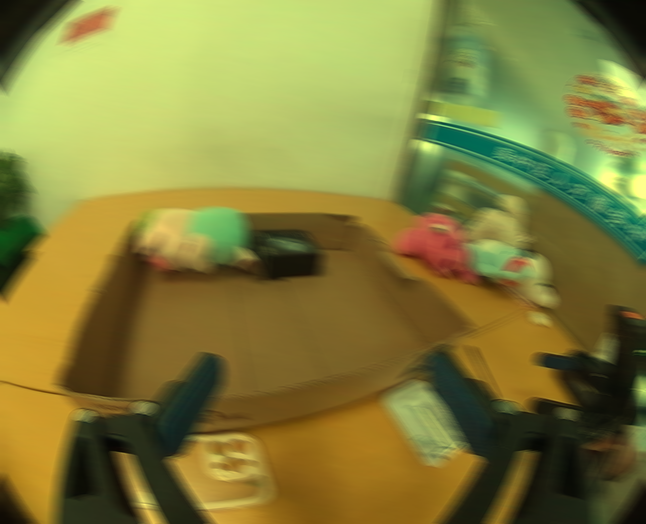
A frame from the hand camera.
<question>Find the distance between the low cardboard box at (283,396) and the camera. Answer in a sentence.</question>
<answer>From the lens, the low cardboard box at (283,396) is about 165 mm away.</answer>
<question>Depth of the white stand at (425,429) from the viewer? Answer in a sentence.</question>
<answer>In this image, the depth of the white stand at (425,429) is roughly 212 mm.</answer>
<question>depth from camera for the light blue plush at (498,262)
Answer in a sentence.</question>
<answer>The camera sees the light blue plush at (498,262) at a depth of 508 mm.</answer>
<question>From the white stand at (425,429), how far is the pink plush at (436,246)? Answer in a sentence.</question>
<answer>As the crow flies, the white stand at (425,429) to the pink plush at (436,246) is 428 mm.</answer>
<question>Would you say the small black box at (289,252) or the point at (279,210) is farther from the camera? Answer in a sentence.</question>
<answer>Of the pair the small black box at (289,252) and the point at (279,210), the one farther out is the point at (279,210).</answer>
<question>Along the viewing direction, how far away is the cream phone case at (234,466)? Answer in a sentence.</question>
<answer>Along the camera's viewing axis, the cream phone case at (234,466) is 155 mm out.</answer>
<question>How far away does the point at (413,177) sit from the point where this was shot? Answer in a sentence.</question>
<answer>The distance from the camera to the point at (413,177) is 1097 mm.</answer>
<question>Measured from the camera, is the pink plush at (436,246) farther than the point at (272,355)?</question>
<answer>yes</answer>
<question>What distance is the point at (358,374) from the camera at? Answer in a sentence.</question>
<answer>From the lens, the point at (358,374) is about 188 mm away.</answer>
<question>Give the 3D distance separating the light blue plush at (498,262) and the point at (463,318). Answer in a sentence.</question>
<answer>As the crow flies, the light blue plush at (498,262) to the point at (463,318) is 340 mm.</answer>
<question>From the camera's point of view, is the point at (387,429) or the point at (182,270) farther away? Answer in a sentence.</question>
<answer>Of the point at (182,270) and the point at (387,429), the more distant from the viewpoint is the point at (182,270).</answer>
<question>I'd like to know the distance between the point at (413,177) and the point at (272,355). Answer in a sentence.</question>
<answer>The distance separating the point at (413,177) and the point at (272,355) is roughly 1087 mm.</answer>
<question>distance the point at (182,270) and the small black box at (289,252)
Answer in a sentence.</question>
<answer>The distance of the point at (182,270) from the small black box at (289,252) is about 187 mm.</answer>
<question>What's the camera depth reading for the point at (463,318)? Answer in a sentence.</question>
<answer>Seen from the camera, the point at (463,318) lies at a depth of 289 mm.</answer>
